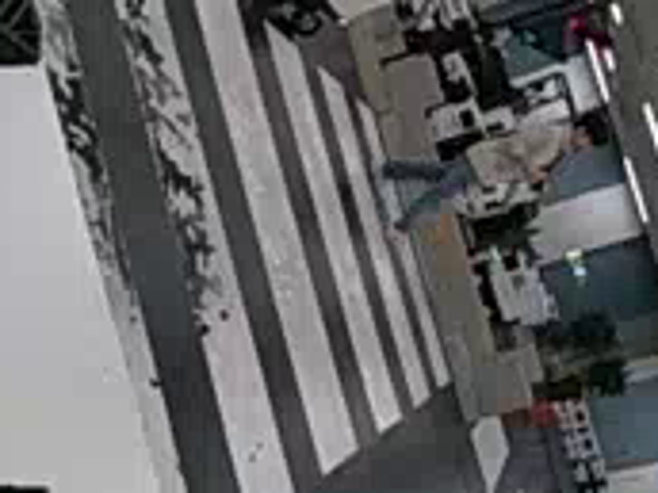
how far away is pixel [652, 170] from pixel [353, 468]
Report lengths in metres.

The 3D distance between pixel [353, 468] and pixel [652, 170] comes to 9.41 metres.

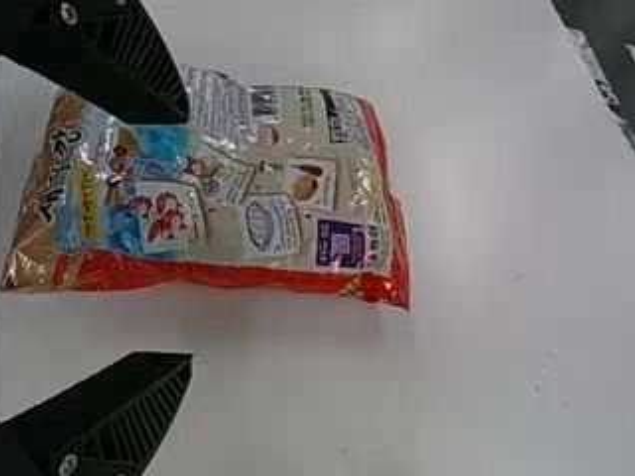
how far away is pixel [489, 110] from pixel [100, 330]
Report lengths in metres.

The 3D distance between pixel [100, 330] and pixel [489, 110] comes to 0.38 metres.

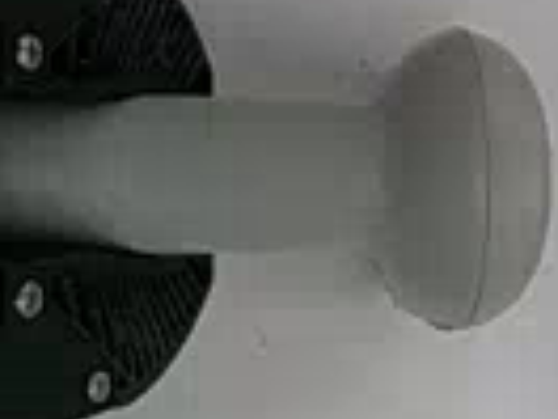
how far away is pixel [543, 323] from pixel [285, 289]
Report lengths in metres.

The 3D distance between pixel [285, 289] and pixel [543, 323] comes to 0.09 metres.

